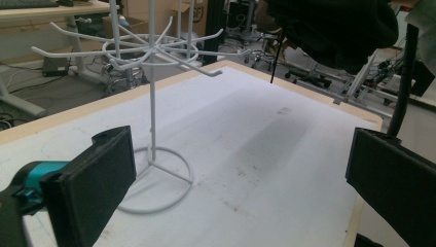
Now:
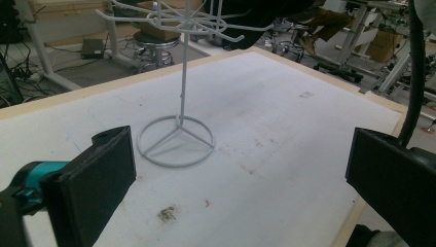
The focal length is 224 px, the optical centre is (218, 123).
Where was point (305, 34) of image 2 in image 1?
[275, 43]
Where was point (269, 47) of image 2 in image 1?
[242, 57]
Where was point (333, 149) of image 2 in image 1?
[318, 171]
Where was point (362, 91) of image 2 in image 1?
[336, 102]
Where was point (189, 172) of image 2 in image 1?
[166, 217]
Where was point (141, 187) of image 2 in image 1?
[108, 246]
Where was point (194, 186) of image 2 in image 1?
[172, 236]
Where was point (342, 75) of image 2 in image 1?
[313, 81]
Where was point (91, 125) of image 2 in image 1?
hidden
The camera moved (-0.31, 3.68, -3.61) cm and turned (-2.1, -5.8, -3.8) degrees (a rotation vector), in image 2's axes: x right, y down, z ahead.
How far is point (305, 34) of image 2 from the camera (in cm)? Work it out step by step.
Match in image 1: (275, 43)
Lens distortion: small
With the camera's turn undone = (275, 43) rotated by (2.1, 5.8, 3.8) degrees = (307, 36)
Disparity in x = 307 - 305 = 2 px, too small to triangulate
Depth ≈ 263.6 cm
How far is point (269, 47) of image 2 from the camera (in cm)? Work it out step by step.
Match in image 1: (242, 57)
Lens distortion: small
With the camera's turn undone = (242, 57) rotated by (2.1, 5.8, 3.8) degrees = (270, 49)
Disparity in y = 49 - 47 = 2 px, too small to triangulate
Depth ≈ 297.3 cm
